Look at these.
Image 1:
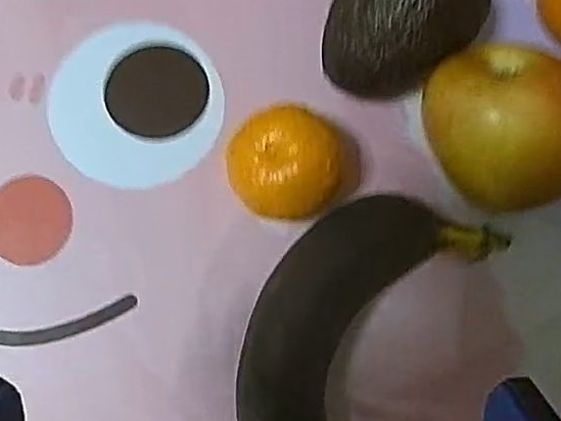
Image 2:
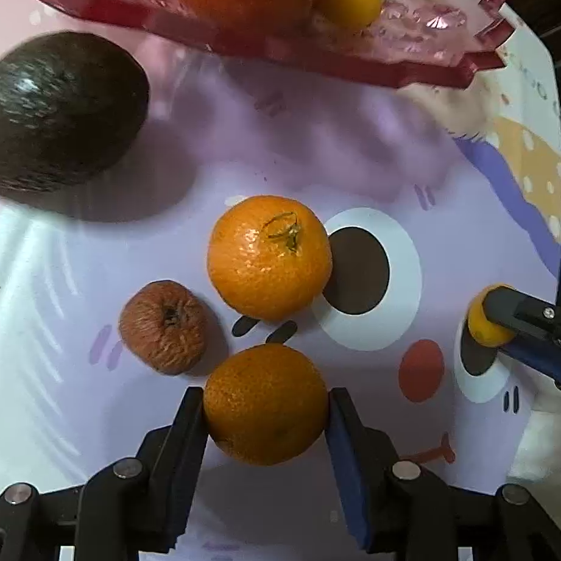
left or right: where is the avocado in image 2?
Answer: left
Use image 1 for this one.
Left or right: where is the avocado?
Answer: right
